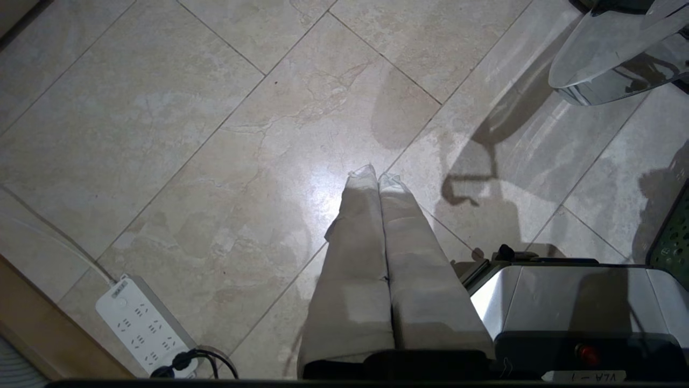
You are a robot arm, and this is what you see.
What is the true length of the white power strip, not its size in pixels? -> approximately 19.1 centimeters
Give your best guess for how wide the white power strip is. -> approximately 10.7 centimeters
